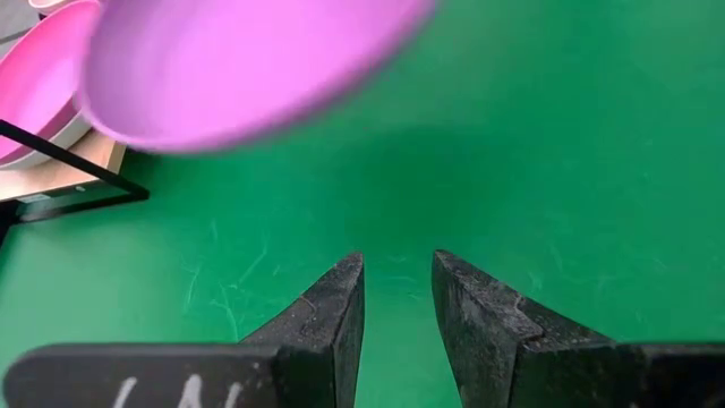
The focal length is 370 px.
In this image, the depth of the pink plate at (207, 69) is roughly 18.0 centimetres.
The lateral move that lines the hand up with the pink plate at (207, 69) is 8.8 centimetres to the left.
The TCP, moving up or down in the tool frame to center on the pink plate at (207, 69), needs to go 5.8 centimetres up.
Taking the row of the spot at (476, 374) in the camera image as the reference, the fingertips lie above it.
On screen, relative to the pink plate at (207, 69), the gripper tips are lower.
